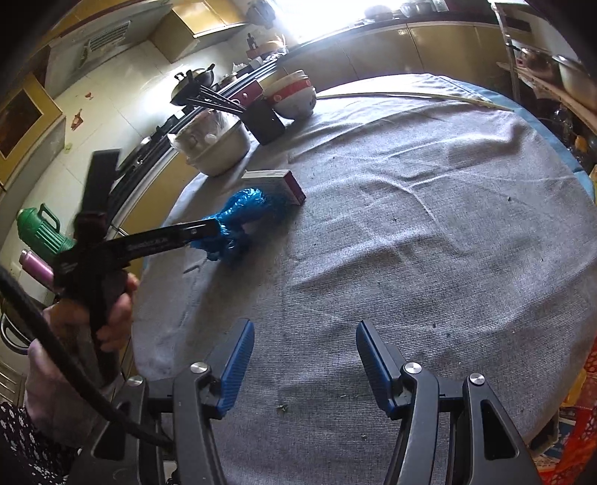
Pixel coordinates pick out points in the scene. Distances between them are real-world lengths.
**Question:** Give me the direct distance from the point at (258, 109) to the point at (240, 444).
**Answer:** 57.8 centimetres

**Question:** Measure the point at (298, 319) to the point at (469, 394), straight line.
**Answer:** 15.6 centimetres

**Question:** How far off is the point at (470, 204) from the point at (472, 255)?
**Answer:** 5.8 centimetres

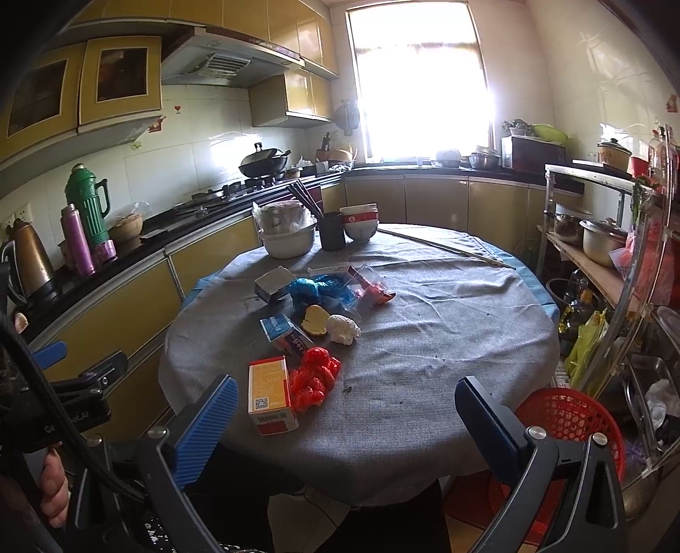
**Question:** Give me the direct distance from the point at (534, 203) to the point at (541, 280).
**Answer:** 65.6 centimetres

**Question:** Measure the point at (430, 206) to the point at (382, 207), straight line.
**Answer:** 33.4 centimetres

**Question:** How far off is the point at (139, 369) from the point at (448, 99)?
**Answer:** 263.5 centimetres

